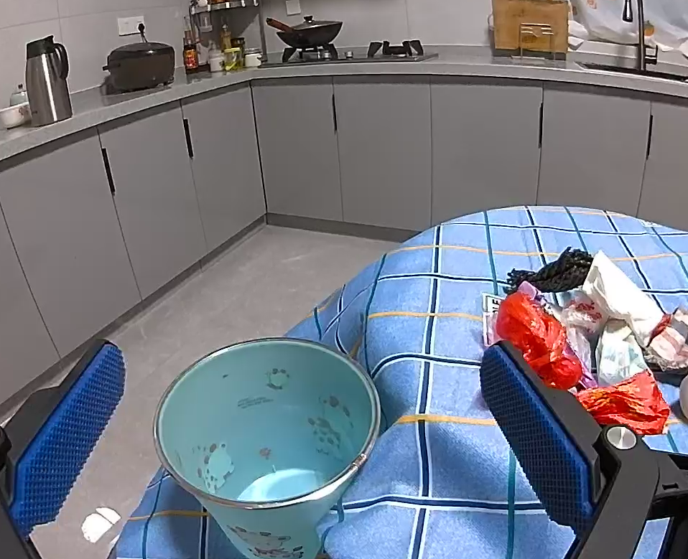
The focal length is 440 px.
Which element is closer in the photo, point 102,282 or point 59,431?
point 59,431

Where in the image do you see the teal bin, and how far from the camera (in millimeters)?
[268, 439], 553 millimeters

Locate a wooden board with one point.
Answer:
(528,23)

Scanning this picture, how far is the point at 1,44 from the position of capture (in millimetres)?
1147

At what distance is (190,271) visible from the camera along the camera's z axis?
1.79 meters

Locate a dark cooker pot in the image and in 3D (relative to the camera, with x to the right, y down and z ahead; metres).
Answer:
(141,66), at (-0.805, -0.839, 1.486)

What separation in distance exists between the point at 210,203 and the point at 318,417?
1.41m

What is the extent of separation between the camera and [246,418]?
529mm

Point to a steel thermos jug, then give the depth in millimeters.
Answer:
(47, 82), 965 millimeters

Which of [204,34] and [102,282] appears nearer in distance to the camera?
[102,282]

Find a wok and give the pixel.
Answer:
(308, 31)

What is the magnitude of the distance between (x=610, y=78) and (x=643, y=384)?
1389 millimetres

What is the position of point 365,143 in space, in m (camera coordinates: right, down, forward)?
(0.095, -0.555, 1.755)

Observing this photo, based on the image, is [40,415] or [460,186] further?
[460,186]

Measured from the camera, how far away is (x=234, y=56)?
1.88 m

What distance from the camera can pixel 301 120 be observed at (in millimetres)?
1814

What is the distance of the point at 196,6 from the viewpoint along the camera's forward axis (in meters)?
1.96

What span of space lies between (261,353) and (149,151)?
1.17 metres

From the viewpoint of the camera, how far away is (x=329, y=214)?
2.02m

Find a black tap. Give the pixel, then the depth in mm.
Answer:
[628,17], 1276 mm

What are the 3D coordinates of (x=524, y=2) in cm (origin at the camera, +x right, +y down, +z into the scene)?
(83.2, -117.1, 155.0)

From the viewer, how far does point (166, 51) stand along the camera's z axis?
152.8 cm

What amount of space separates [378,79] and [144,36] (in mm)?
1222
